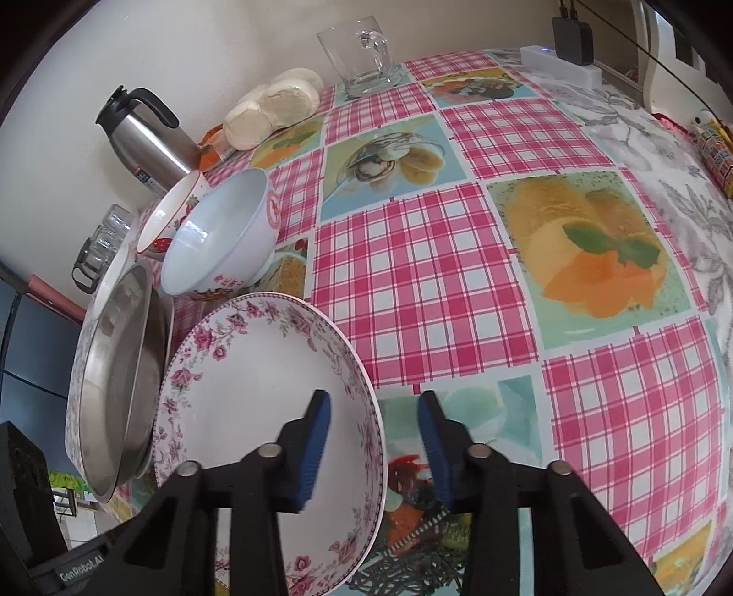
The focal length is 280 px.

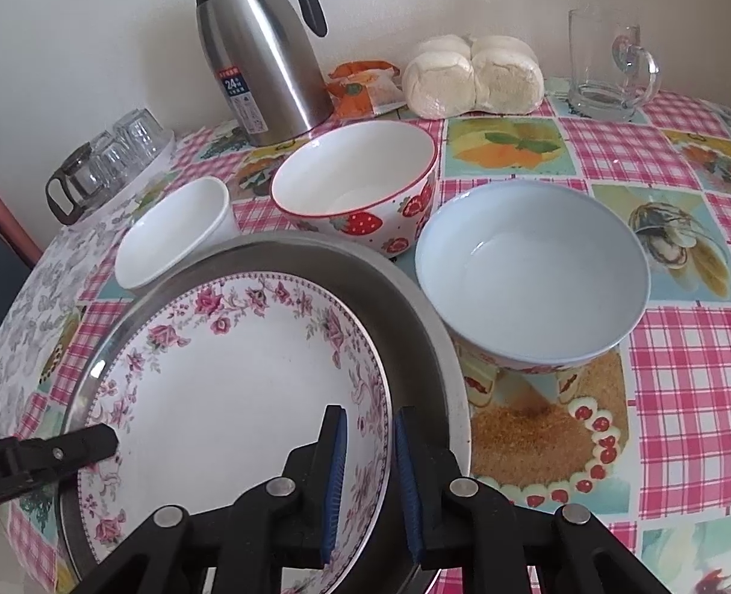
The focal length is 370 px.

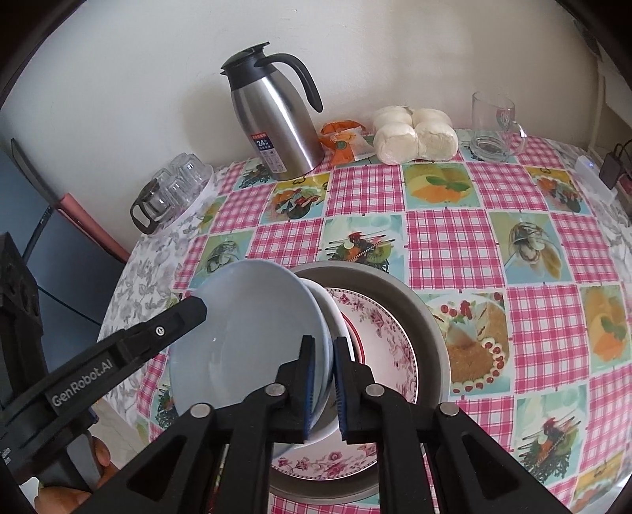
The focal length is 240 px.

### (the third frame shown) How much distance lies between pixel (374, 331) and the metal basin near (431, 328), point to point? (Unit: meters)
Approx. 0.056 m

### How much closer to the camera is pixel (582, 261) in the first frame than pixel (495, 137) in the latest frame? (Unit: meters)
0.166 m

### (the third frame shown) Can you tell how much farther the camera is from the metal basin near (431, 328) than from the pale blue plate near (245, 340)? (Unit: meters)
Approx. 0.027 m

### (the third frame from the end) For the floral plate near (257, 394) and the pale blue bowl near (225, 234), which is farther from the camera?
The pale blue bowl

